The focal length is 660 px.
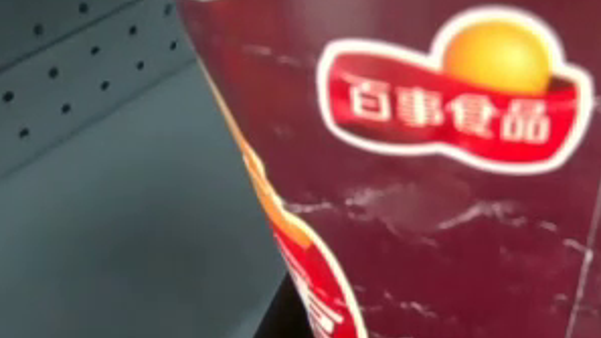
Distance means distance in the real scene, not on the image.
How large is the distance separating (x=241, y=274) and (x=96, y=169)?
106mm

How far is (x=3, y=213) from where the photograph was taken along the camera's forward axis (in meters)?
0.365

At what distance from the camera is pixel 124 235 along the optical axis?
0.356m

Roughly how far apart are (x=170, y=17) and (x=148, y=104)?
0.173 feet

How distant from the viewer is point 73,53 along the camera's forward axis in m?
0.377

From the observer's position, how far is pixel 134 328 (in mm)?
319

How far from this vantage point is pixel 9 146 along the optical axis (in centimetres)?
37.4

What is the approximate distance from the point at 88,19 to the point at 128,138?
0.068 m

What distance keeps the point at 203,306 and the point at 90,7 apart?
165 millimetres

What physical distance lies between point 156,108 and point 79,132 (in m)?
0.044

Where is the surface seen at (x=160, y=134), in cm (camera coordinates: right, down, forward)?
(-7.6, -1.9, 40.4)

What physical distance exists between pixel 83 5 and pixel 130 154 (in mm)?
81

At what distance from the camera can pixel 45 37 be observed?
36.0 centimetres

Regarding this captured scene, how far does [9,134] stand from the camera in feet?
1.213

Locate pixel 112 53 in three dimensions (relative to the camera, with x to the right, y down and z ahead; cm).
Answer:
(-10.0, -6.3, 39.7)

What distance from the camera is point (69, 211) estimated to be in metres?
0.367

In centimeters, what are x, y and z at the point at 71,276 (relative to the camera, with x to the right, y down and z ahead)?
(-10.5, 5.1, 34.0)

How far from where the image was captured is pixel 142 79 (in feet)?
1.387
